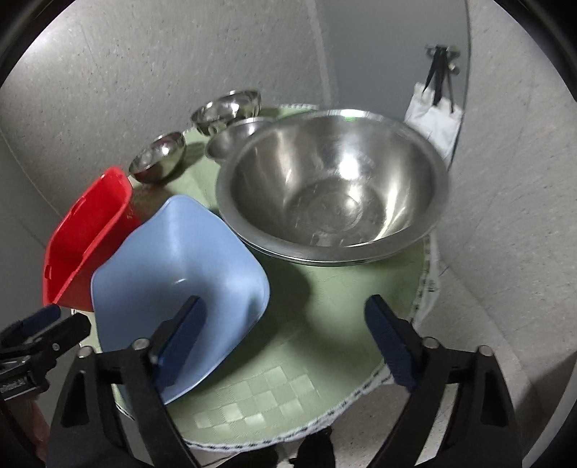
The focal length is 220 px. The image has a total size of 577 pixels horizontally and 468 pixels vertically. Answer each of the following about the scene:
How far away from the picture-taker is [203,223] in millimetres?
210

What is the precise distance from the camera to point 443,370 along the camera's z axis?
0.163 feet

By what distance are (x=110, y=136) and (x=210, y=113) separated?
2.950 ft

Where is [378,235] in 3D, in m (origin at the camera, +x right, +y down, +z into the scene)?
(0.095, -0.003, 0.212)

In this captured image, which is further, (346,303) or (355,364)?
(346,303)

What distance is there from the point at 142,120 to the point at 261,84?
68.7 cm

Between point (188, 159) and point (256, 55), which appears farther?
point (256, 55)

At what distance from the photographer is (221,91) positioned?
972 millimetres

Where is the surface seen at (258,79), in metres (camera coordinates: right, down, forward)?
(-0.151, -0.900, 1.017)

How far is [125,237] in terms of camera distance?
9.25 inches

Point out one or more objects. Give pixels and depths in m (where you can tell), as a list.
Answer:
- blue square bowl (176, 273): 0.227 m
- large steel bowl (331, 187): 0.262 m
- red square basin (86, 237)

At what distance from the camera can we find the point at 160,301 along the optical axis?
0.693 ft

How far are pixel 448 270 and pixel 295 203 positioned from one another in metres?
1.253

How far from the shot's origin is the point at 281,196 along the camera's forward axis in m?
0.255

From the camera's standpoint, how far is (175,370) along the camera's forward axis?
0.224 feet

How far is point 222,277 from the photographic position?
203 mm

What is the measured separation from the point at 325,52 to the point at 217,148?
130.3 centimetres

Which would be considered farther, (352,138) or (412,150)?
(352,138)
